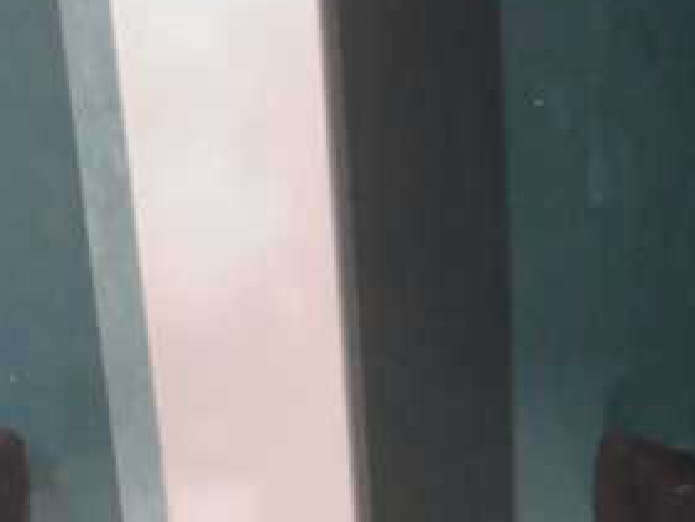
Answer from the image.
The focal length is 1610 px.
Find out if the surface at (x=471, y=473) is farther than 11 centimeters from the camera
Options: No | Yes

Yes

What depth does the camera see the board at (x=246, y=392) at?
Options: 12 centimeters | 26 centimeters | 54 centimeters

12 centimeters

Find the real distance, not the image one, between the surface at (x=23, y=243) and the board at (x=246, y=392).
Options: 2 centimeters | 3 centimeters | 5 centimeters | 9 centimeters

5 centimeters

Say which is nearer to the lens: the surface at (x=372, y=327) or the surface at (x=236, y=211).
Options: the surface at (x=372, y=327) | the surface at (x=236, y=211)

the surface at (x=236, y=211)

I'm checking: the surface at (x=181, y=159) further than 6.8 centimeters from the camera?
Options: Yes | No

Yes

